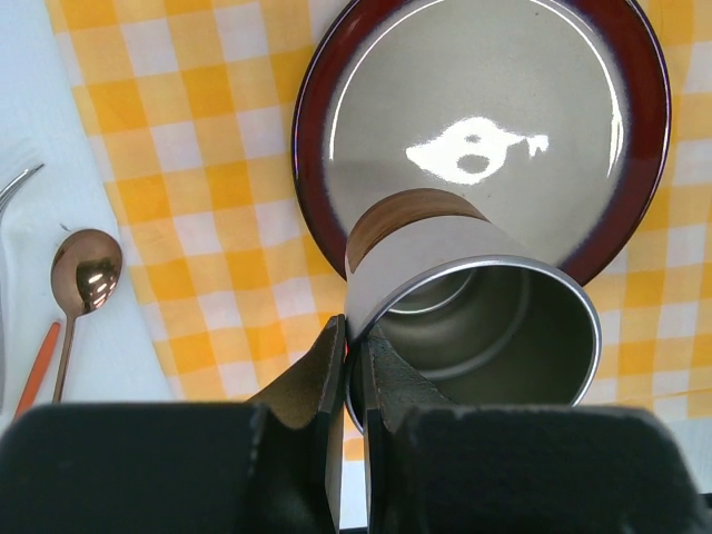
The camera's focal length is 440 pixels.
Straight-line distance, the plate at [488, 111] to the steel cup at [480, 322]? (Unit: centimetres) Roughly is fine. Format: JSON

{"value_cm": 13}

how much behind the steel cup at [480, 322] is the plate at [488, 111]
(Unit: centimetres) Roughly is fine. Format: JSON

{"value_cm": 6}

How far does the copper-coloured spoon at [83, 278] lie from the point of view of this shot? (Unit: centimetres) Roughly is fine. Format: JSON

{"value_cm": 28}

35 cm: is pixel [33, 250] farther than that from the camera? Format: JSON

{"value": false}

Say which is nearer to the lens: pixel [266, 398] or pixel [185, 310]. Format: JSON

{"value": "pixel [266, 398]"}

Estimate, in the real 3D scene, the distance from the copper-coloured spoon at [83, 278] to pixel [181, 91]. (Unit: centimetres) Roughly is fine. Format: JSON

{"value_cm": 13}

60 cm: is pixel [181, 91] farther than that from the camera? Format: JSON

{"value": false}

